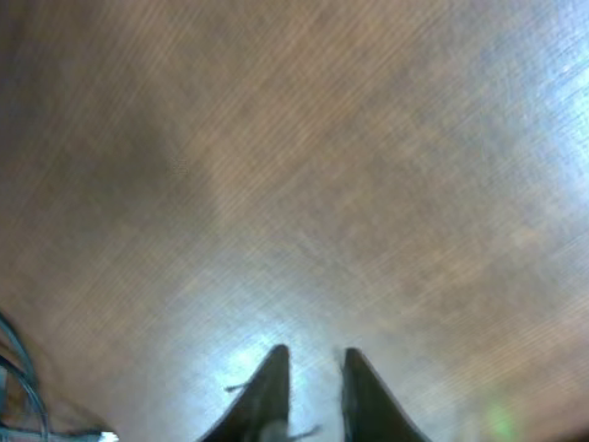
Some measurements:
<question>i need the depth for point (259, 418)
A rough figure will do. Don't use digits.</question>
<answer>Six centimetres</answer>
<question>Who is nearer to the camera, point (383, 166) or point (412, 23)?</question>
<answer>Point (412, 23)</answer>
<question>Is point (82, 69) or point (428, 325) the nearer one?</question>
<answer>Point (82, 69)</answer>
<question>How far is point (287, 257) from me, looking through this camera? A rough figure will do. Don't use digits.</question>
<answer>Seventeen centimetres</answer>
